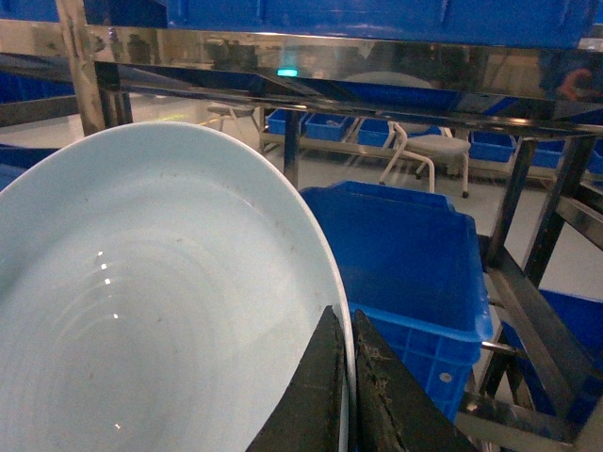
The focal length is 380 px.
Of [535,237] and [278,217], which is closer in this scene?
[278,217]

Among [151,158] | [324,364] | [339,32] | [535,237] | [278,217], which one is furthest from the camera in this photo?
[535,237]

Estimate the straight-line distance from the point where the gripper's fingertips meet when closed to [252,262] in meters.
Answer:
0.035

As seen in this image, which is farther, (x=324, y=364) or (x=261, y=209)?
(x=261, y=209)

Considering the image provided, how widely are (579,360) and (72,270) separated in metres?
0.702

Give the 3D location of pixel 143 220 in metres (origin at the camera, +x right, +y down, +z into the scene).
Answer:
(-0.060, -0.005, 0.141)

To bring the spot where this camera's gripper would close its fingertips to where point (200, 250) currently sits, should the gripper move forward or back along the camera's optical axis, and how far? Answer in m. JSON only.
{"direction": "forward", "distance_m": 0.030}

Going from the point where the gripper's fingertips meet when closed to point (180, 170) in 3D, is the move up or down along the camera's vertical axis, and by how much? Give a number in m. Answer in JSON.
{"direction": "up", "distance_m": 0.046}

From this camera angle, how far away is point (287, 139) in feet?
3.920

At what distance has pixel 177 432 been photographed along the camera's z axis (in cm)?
11.1

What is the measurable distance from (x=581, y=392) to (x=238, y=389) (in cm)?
62.9

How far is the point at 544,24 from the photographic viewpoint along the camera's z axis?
1.061 ft

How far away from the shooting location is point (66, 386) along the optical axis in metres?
0.128

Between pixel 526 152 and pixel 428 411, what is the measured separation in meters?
1.127

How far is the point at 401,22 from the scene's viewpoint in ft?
1.175

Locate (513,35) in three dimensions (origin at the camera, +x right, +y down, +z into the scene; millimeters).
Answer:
(183, -176, 332)

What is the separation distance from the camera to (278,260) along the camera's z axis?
0.115 metres

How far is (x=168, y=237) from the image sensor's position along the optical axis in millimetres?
137

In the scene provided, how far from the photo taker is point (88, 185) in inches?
5.53

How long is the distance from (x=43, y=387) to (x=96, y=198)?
68 mm

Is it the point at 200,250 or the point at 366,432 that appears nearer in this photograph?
the point at 366,432

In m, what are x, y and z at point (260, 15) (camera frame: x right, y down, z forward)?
(-0.050, -0.239, 0.411)

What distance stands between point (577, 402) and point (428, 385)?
34.6cm

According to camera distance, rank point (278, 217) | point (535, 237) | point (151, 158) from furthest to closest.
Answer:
point (535, 237)
point (151, 158)
point (278, 217)

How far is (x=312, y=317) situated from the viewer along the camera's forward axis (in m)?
0.104

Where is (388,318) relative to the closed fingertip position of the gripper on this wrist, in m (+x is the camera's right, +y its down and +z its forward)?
(0.065, 0.054, 0.241)

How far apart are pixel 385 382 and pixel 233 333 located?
5.9 cm
